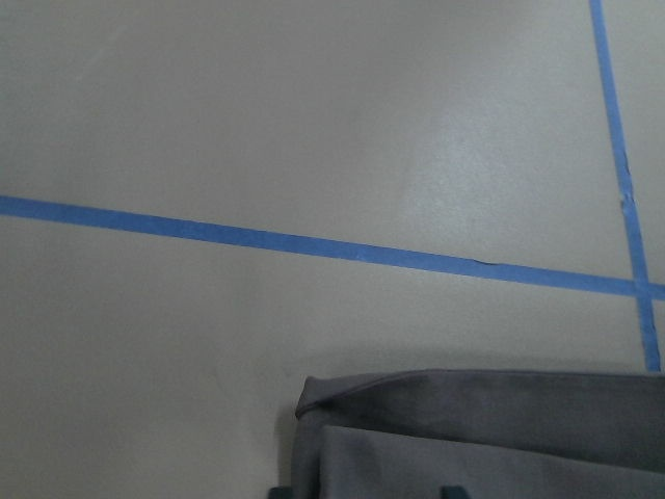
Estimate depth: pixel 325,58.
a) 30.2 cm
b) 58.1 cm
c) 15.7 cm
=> a
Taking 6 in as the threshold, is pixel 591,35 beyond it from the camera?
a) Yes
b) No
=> a
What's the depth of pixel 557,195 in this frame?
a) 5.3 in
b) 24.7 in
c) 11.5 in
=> c
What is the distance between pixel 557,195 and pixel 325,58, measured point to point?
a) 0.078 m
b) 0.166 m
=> b
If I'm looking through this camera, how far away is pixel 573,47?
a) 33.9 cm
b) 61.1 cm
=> a
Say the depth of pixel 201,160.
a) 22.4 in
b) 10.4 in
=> b
